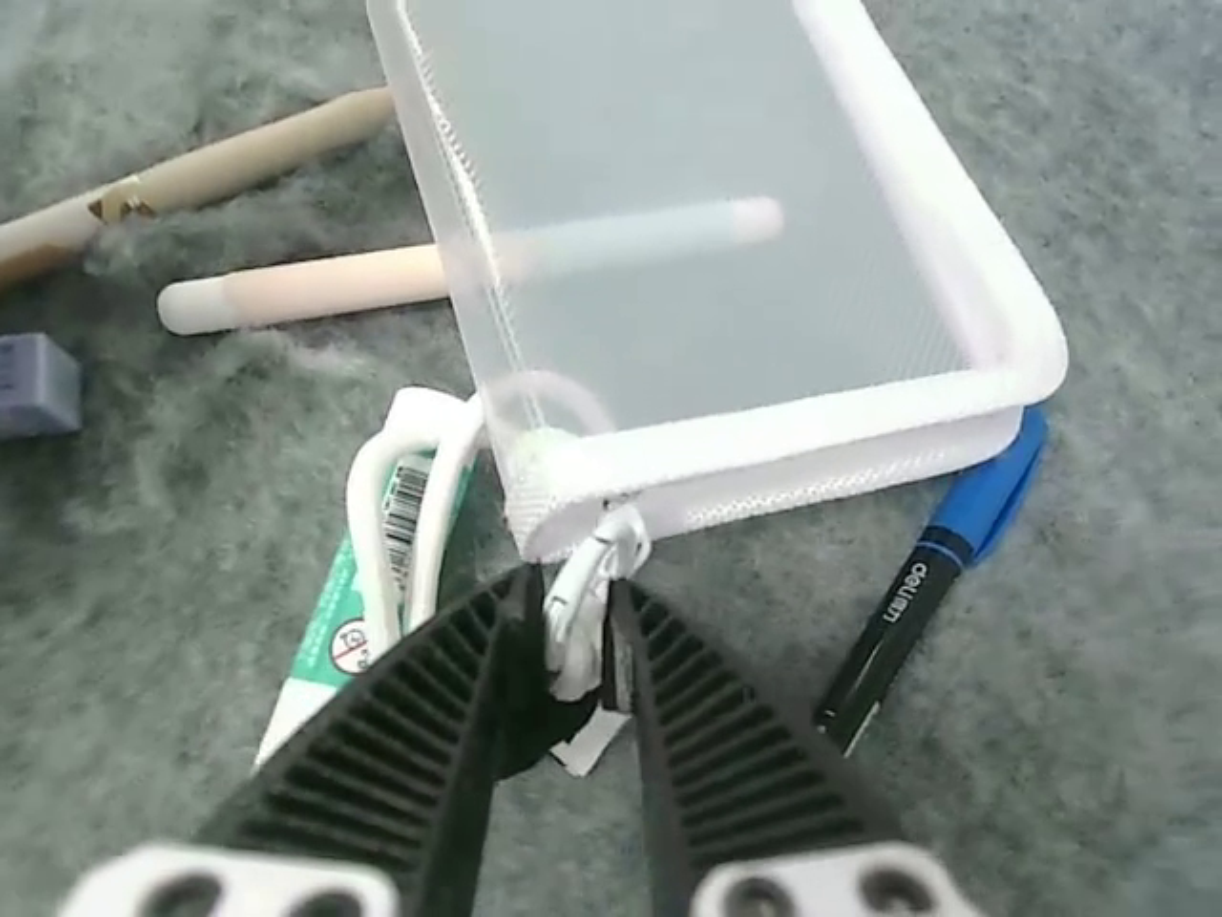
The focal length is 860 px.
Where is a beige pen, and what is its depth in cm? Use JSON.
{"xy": [48, 237], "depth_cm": 19.3}
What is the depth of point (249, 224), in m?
0.202
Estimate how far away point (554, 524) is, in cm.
14.2
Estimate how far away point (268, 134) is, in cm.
20.7
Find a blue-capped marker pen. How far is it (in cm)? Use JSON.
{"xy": [969, 524], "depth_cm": 18.8}
